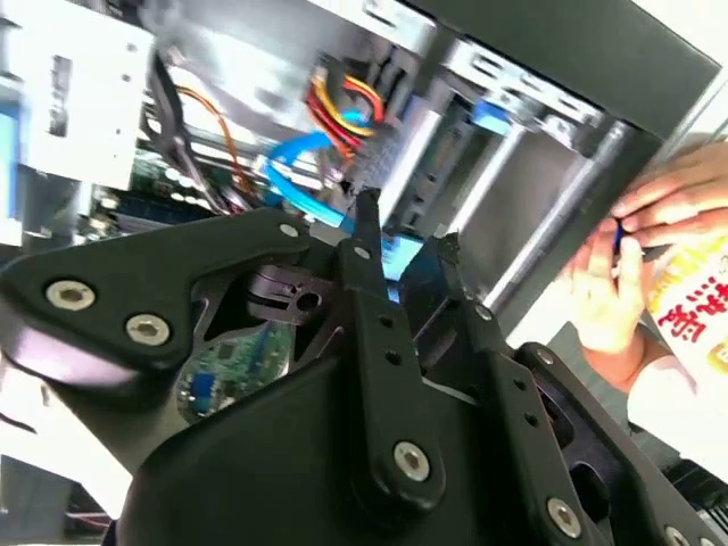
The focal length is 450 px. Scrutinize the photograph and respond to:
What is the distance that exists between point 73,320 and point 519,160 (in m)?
0.277

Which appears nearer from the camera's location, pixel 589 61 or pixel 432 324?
pixel 432 324

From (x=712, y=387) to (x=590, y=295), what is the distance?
0.901 ft

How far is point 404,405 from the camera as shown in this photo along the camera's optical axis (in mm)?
73

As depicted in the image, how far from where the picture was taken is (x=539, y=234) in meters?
0.236

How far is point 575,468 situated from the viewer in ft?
0.329

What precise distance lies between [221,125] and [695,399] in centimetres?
68.7

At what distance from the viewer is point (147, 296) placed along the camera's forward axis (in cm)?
7.2

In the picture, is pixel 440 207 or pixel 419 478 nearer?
pixel 419 478

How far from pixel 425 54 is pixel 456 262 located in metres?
0.080

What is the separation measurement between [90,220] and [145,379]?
0.302 meters

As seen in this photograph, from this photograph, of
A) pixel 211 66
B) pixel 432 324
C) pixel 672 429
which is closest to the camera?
pixel 432 324

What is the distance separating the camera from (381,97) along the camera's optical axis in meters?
0.259

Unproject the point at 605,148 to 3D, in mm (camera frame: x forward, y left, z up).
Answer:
(212, -116, 58)

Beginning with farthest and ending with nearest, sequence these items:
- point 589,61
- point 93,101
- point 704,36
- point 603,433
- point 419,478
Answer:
point 704,36, point 589,61, point 93,101, point 603,433, point 419,478

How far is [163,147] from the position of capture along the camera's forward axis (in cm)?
23.4

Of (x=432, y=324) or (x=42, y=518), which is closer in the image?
(x=432, y=324)

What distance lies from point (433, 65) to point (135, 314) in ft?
0.472

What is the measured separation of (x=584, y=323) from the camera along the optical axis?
20.60 inches

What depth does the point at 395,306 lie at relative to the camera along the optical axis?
9.8cm

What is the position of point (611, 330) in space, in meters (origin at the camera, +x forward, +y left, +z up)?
(0.512, -0.285, -0.068)

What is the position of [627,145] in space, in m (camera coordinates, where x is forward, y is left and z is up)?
(0.208, -0.124, 0.059)

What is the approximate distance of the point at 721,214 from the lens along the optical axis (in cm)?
40.4
